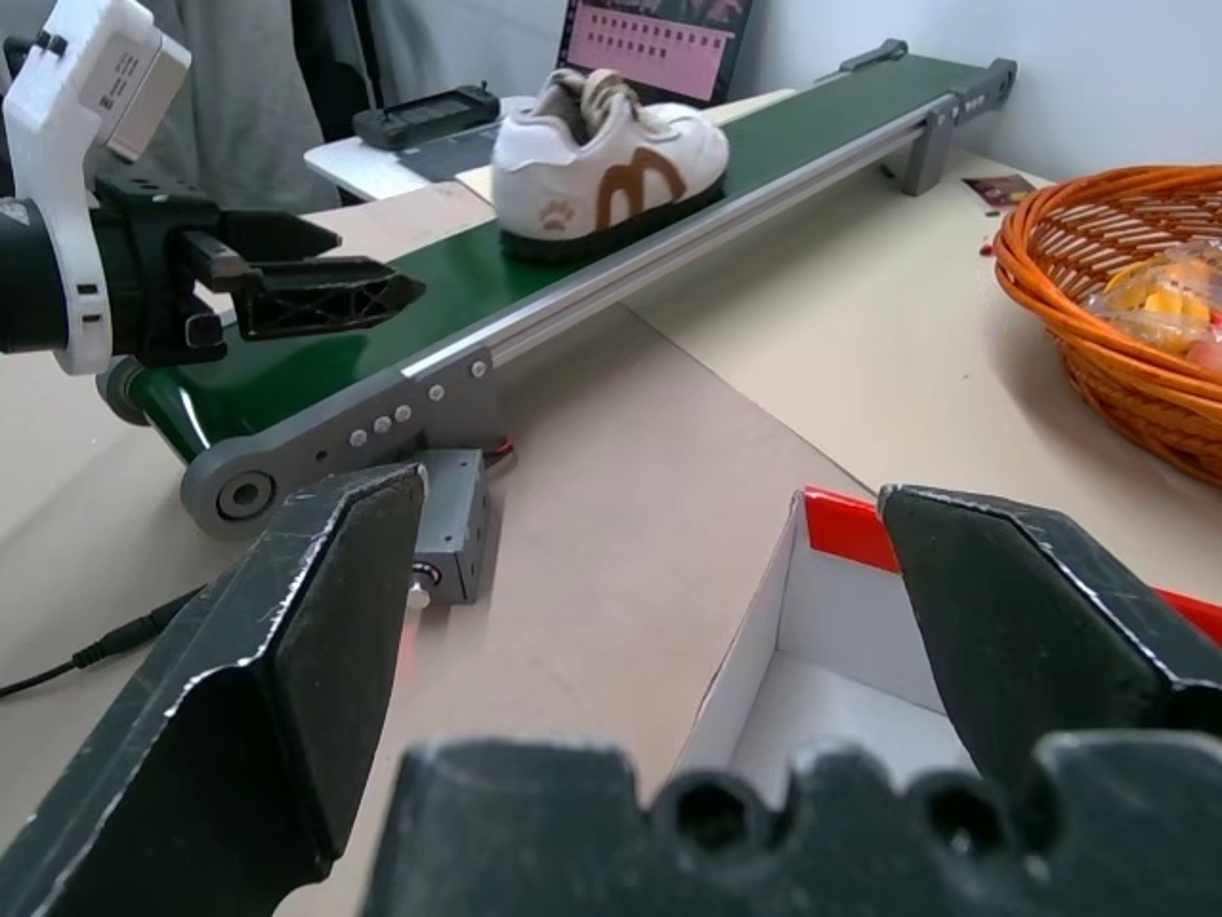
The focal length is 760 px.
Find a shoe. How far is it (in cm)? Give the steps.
Location: (596, 170)
Edges: (611, 71), (611, 249)
Apparent size = 249 - 71 = 178 px
Real size: about 8.6 cm
Depth = focal length * real size / apparent size = 760 * 8.6 / 178 = 36.7 cm
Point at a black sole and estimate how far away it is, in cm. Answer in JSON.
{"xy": [592, 247], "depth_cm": 38.2}
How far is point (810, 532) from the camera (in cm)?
23.4
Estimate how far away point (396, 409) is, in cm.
30.1
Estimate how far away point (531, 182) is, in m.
0.356
